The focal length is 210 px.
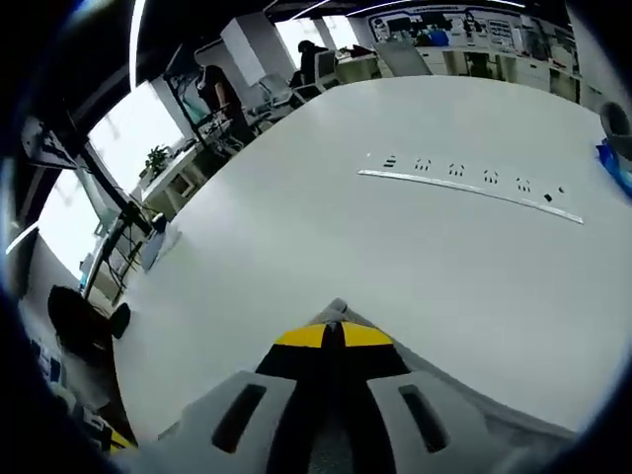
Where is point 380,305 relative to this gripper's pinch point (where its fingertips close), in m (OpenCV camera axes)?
(0.027, -0.001, 0.012)

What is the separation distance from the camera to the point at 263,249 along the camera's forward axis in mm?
228

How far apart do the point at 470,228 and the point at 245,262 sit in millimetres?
231

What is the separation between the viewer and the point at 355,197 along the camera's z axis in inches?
8.91

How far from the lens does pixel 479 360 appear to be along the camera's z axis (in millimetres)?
84

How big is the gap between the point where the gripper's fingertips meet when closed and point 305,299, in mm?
48

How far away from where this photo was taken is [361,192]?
228mm

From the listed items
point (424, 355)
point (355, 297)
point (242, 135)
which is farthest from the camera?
point (242, 135)

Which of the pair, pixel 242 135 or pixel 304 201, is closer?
pixel 304 201

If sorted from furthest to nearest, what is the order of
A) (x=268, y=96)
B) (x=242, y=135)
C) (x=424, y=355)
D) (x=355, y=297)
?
(x=268, y=96)
(x=242, y=135)
(x=355, y=297)
(x=424, y=355)

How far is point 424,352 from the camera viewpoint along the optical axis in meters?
0.10

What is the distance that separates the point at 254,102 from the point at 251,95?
0.14 m

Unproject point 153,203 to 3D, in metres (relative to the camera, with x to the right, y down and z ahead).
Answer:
(-1.671, -0.248, 1.484)

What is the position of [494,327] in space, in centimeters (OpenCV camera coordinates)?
(11.0, 6.5, 9.3)

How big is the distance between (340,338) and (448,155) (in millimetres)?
238

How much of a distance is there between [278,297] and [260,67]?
4.27 meters

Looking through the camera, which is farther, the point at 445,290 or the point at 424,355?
the point at 445,290

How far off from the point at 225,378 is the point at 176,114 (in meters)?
4.67

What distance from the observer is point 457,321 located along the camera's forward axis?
0.11 metres

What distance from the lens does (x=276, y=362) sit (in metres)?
0.07

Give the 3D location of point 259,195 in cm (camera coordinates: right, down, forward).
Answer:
(-10.7, -5.5, 31.6)

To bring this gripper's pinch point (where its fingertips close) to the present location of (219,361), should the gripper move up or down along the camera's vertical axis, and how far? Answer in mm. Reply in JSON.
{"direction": "down", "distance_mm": 69}

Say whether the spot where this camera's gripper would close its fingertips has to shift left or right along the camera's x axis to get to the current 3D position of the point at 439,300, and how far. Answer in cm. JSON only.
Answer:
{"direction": "right", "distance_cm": 6.7}

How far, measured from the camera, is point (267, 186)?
32.7 centimetres

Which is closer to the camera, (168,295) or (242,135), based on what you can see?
(168,295)

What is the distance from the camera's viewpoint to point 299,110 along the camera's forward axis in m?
0.64
